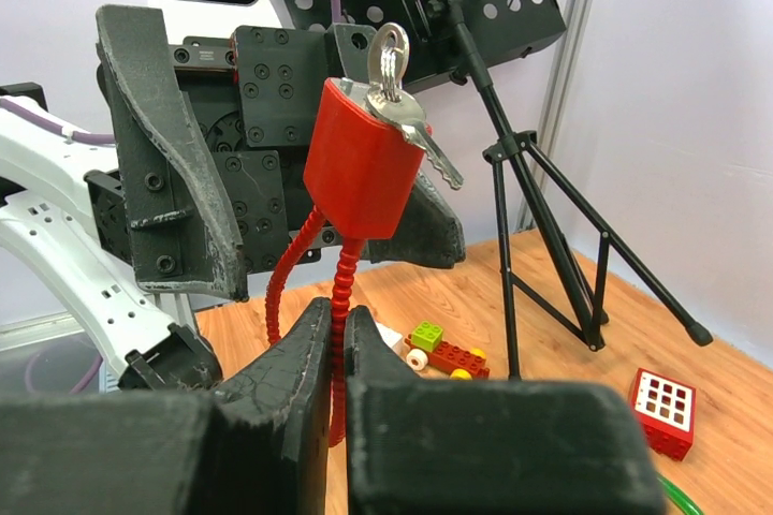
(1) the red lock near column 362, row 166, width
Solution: about 2.8 cm
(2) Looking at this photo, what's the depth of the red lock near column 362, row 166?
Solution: about 10.6 cm
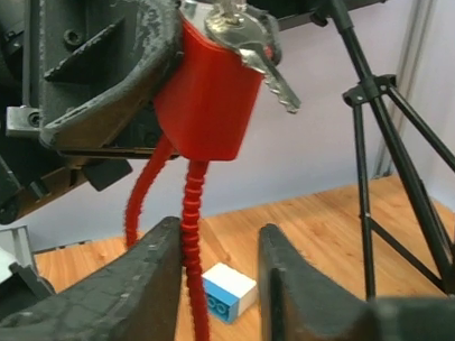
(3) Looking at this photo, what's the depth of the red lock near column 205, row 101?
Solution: about 11.2 cm
